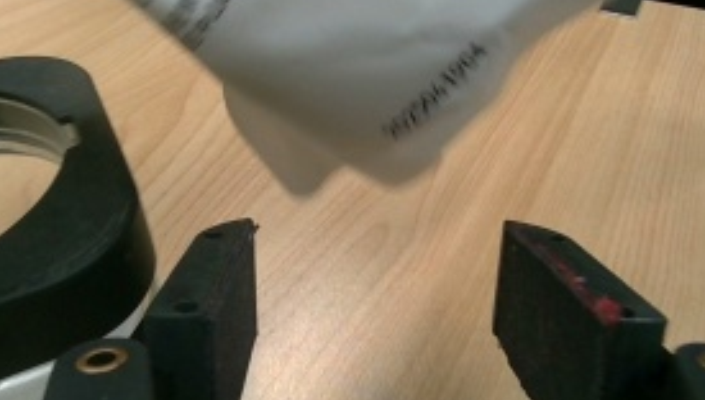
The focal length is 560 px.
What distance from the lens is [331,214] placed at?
0.205 meters

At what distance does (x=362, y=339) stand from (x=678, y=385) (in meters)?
0.105

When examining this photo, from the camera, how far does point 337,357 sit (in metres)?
0.157

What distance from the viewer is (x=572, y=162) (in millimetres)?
234

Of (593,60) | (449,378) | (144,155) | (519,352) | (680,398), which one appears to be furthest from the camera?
(593,60)

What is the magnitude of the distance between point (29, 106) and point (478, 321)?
132 millimetres

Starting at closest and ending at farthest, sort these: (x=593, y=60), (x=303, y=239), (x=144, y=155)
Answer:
(x=303, y=239)
(x=144, y=155)
(x=593, y=60)

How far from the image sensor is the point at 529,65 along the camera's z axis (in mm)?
299

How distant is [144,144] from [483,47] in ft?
0.632

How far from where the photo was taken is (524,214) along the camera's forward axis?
209 mm

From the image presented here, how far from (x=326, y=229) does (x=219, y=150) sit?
67 mm

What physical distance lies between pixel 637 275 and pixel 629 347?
0.131 meters

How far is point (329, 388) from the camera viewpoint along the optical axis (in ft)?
0.491

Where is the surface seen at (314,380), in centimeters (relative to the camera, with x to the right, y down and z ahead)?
(-1.1, 5.0, 15.1)

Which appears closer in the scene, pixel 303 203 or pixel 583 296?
pixel 583 296

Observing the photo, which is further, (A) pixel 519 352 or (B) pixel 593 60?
(B) pixel 593 60

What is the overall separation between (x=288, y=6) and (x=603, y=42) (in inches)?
11.88

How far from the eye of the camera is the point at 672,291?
0.182m

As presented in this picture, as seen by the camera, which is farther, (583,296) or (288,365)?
(288,365)

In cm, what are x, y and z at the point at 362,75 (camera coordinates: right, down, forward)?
(0.1, -1.6, 7.5)

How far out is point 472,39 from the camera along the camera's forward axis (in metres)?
0.073

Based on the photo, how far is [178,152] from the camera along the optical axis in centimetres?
23.1

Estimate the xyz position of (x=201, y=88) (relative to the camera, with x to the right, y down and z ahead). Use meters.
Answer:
(-0.074, -0.054, 0.273)
